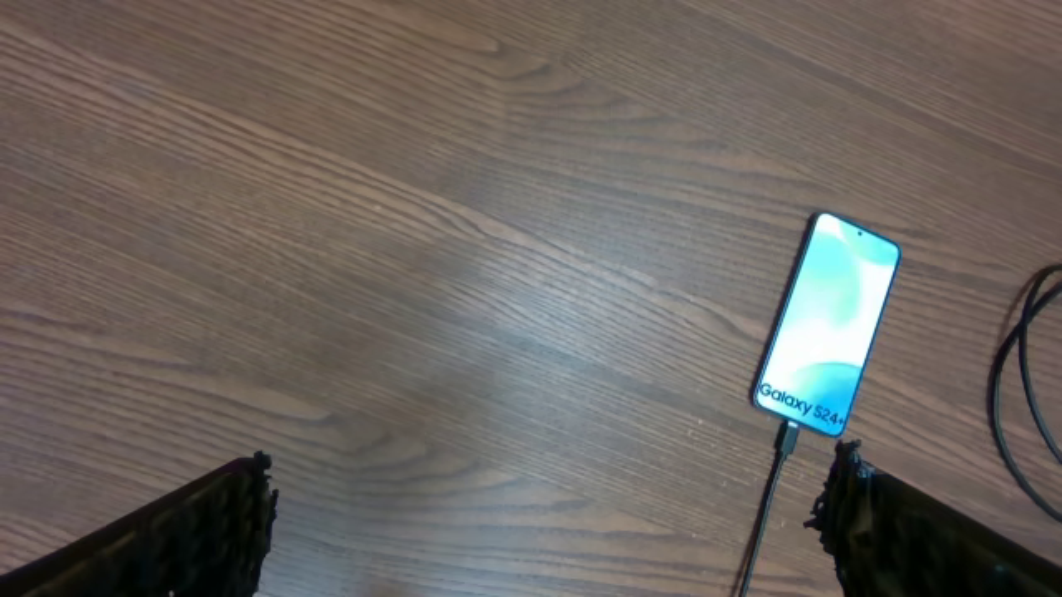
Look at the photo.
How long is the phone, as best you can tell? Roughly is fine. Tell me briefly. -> I'd say 6 inches.
